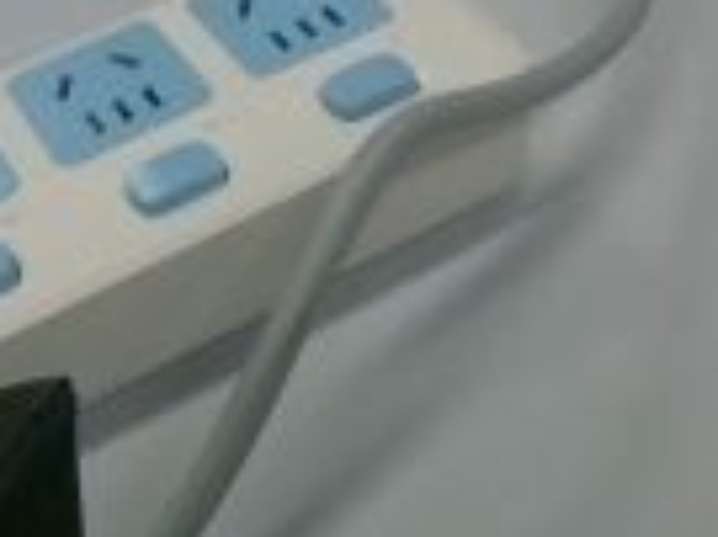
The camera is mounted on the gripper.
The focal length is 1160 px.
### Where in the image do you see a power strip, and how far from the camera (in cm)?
(71, 215), 21.1 centimetres

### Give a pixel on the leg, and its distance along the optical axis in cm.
I can't see the leg here.

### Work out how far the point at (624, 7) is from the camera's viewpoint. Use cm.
about 24.9 centimetres

